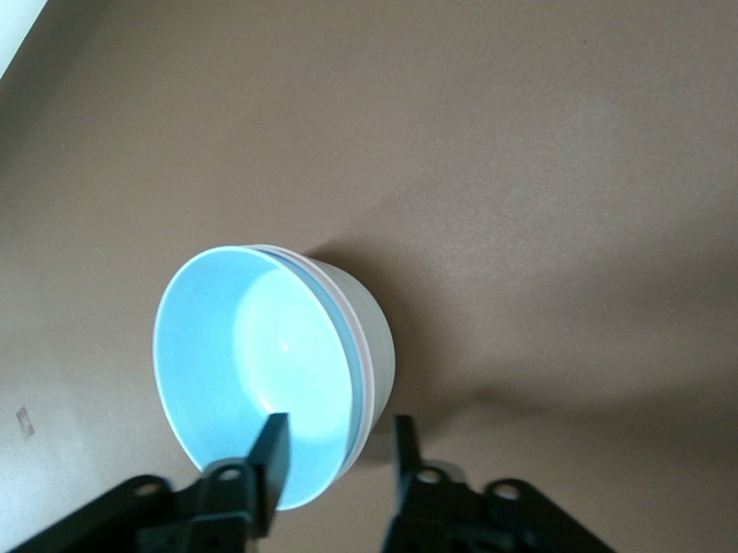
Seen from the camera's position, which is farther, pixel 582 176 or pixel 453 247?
pixel 453 247

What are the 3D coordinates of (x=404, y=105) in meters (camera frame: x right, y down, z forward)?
(0.016, -0.087, 0.225)

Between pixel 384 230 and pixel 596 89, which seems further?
pixel 384 230

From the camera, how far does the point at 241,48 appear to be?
0.28 meters

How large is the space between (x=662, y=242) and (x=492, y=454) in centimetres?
12.2

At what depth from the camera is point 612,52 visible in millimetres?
179

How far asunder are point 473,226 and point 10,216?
0.47 meters

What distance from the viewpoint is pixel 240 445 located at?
252 mm

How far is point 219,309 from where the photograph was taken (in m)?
0.25

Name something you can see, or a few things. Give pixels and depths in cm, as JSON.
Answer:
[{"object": "pink bowl", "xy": [367, 368], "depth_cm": 19.5}]

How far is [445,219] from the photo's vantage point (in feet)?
0.72

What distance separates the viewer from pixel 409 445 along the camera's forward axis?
0.13 m

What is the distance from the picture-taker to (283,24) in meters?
0.26

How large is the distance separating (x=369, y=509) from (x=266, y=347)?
0.11 metres

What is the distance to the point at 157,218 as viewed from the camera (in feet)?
1.07

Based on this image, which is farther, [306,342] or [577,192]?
[306,342]

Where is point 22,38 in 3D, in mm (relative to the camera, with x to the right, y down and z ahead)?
(-319, -219, 405)
